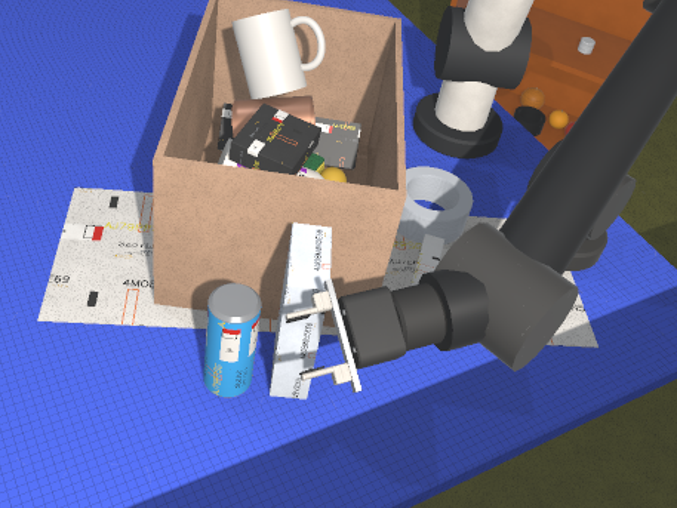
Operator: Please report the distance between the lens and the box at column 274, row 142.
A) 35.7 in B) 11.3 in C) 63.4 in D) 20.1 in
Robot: A)
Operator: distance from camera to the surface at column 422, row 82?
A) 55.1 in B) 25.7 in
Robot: A)
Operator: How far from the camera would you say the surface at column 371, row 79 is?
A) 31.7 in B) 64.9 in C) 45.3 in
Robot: C)
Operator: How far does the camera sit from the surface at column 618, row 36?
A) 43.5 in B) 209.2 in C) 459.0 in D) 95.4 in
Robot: D)
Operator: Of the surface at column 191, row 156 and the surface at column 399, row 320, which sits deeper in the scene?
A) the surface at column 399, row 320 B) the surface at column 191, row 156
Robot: B)
